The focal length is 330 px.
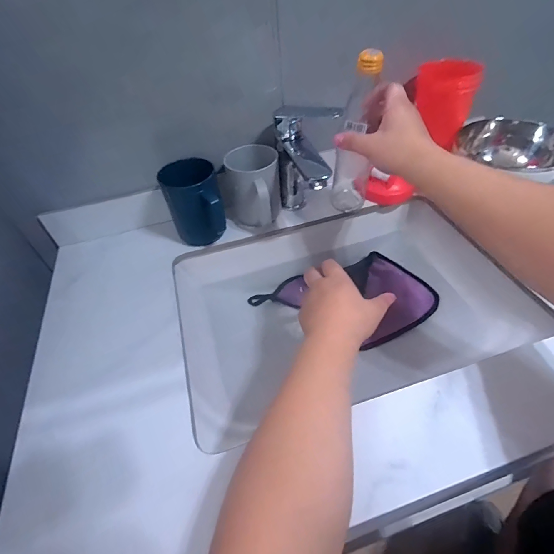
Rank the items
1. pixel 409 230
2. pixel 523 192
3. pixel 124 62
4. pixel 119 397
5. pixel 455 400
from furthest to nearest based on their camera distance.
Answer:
pixel 409 230 → pixel 124 62 → pixel 119 397 → pixel 455 400 → pixel 523 192

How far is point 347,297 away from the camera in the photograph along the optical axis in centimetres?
39.0

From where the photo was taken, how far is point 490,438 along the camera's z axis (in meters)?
0.32

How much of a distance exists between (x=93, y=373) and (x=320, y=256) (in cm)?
39.6

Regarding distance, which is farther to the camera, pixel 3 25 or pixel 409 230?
pixel 409 230

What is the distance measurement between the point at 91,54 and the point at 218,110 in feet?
0.61

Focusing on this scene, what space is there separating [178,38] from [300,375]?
49.7cm

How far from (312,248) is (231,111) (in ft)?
0.87

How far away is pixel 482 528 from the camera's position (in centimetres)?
83.3

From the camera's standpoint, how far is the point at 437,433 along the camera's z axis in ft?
1.08

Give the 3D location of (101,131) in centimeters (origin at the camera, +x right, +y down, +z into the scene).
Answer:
(-27.3, -22.5, 51.8)

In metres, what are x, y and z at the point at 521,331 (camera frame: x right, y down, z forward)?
(0.322, 0.072, 0.440)

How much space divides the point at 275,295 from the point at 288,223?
0.13 metres

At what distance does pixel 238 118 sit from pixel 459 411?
0.51 meters

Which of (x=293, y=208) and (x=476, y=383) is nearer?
(x=476, y=383)

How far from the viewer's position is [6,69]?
1.398 feet

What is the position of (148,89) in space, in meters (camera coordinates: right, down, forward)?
(-0.198, -0.290, 0.516)

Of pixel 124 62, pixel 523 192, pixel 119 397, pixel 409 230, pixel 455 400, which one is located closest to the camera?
pixel 523 192

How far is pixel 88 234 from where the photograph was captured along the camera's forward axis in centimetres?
56.9

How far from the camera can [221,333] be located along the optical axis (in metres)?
0.52

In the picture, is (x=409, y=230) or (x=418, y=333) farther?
(x=409, y=230)

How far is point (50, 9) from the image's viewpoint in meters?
0.42

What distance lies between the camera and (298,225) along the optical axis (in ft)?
1.82
